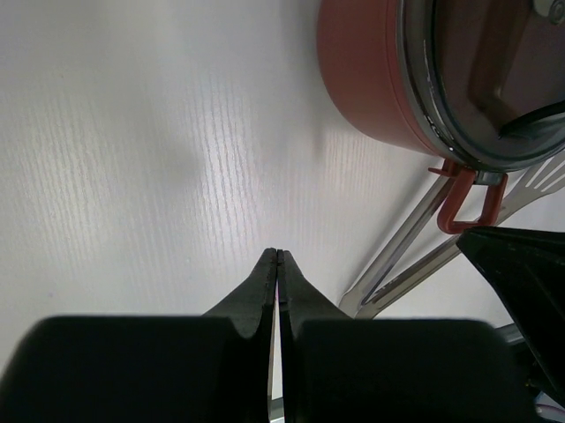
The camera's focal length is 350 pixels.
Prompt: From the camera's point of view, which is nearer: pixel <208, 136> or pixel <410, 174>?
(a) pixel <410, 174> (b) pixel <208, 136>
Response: (b)

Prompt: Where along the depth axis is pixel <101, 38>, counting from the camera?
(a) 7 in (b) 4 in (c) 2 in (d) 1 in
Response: (a)

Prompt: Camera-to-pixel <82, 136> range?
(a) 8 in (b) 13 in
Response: (a)

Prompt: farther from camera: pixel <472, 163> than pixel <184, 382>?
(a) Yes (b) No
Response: (a)

